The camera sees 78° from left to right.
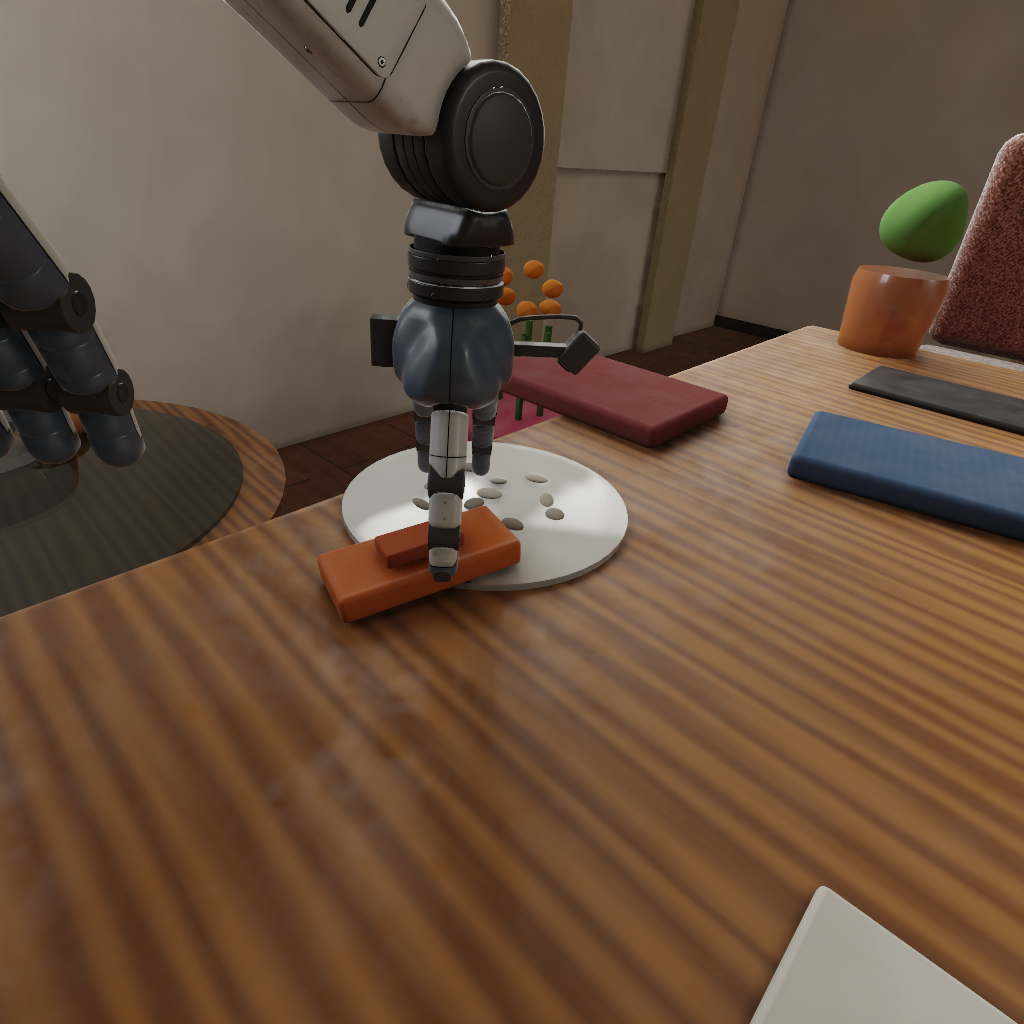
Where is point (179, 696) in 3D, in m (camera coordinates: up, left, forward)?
(-0.107, 0.193, 0.363)

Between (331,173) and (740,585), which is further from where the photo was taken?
(331,173)

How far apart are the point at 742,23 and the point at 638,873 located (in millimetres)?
4540

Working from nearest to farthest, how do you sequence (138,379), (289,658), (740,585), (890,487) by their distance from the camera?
(289,658)
(740,585)
(890,487)
(138,379)

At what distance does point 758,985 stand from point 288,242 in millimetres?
2344

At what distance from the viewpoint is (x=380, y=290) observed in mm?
2471

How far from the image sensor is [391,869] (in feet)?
0.939

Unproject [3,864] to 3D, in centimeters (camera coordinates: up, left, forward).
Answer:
(-15.6, 22.5, 27.6)

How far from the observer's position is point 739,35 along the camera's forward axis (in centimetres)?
355.3

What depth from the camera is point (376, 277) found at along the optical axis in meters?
2.435

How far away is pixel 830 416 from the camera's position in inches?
30.48

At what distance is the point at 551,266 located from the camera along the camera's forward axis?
3.153 m

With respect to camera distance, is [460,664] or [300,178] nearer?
[460,664]

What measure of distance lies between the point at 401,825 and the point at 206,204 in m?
2.121

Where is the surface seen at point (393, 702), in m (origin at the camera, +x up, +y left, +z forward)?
(-0.113, 0.070, 0.371)

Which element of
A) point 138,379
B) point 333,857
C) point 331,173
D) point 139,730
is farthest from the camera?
point 331,173

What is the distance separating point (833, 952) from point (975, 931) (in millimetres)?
76

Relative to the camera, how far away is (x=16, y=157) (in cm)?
155.0

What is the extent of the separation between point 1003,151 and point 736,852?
2.380 m

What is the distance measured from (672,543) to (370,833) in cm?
34.6

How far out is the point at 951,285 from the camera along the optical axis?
202.1cm

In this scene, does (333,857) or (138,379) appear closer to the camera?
(333,857)

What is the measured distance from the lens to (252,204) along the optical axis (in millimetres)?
1997
